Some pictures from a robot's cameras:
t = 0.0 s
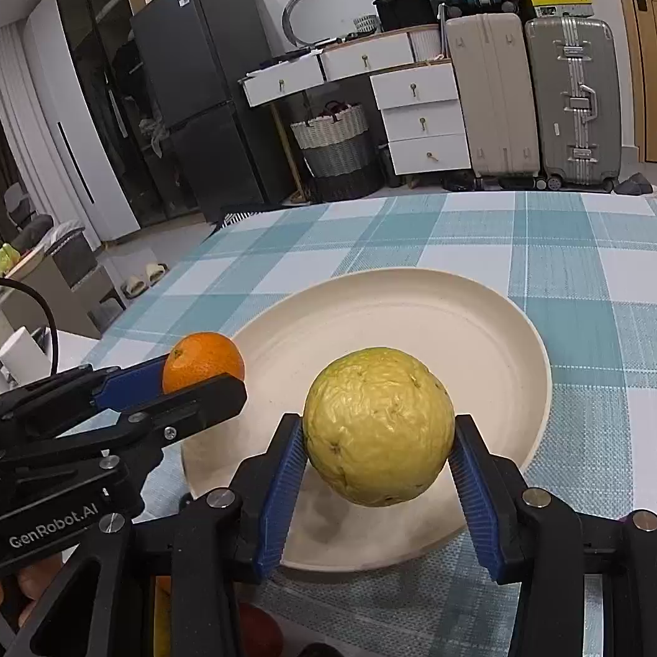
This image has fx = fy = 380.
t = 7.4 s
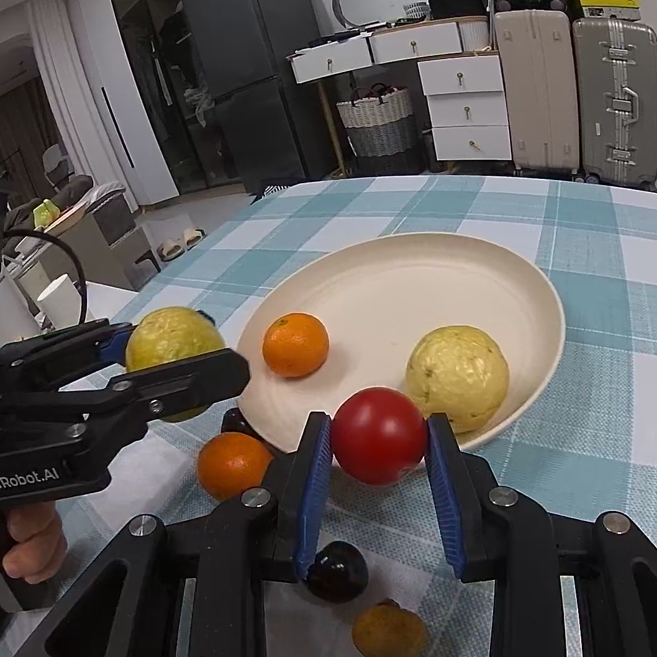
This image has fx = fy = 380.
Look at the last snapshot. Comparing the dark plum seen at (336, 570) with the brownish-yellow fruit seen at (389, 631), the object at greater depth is the dark plum.
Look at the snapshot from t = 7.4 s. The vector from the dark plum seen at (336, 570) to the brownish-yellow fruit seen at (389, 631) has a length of 3.5 centimetres.
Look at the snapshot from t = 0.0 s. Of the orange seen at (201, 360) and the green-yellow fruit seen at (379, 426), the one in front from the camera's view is the green-yellow fruit.
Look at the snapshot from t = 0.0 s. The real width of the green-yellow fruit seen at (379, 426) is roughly 4.6 centimetres.
